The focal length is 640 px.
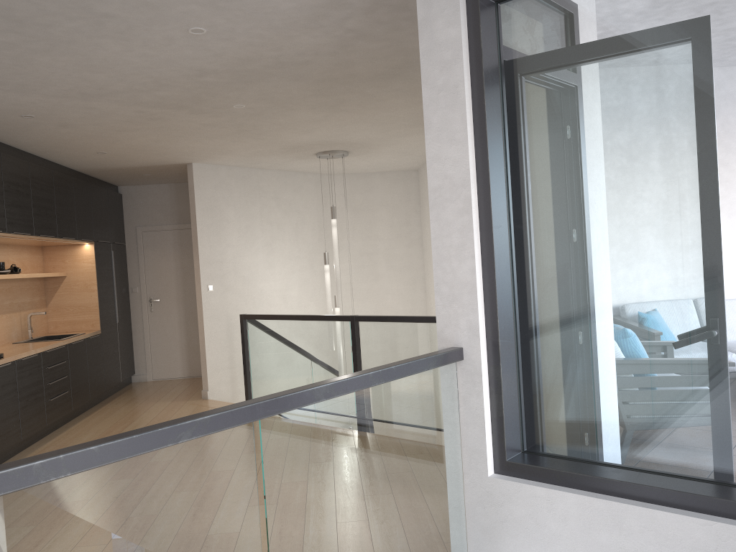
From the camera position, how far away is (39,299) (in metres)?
7.32

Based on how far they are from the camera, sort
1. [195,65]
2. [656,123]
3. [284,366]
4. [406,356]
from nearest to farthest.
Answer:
[656,123], [195,65], [406,356], [284,366]

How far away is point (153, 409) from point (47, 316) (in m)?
1.82

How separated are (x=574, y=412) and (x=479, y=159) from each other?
1028 mm

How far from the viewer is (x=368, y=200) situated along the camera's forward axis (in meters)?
8.96

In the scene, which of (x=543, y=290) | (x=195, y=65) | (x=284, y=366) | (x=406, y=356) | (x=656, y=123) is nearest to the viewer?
(x=656, y=123)

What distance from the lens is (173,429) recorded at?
60.5 inches

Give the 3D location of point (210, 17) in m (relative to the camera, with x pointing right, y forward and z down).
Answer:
(-0.77, 3.12, -1.26)

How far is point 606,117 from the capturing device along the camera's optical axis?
2259 mm

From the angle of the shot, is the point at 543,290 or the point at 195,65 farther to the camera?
the point at 195,65

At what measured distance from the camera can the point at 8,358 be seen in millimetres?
5334

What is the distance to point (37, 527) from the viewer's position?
1317 mm

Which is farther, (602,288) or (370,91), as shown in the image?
(370,91)

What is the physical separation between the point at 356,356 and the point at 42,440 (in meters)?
3.06

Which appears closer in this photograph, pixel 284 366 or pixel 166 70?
pixel 166 70

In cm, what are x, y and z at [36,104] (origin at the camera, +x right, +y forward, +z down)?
(-231, 445, -120)

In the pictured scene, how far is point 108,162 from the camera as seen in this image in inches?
271

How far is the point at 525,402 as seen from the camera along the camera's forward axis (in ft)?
8.30

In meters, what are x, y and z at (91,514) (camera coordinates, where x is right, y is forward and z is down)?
(-0.61, 1.40, 0.52)

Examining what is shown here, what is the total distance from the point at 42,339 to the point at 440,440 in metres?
6.03

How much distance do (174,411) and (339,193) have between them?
376 centimetres

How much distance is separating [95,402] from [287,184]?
3505 mm

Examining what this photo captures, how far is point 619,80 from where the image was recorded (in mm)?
2221
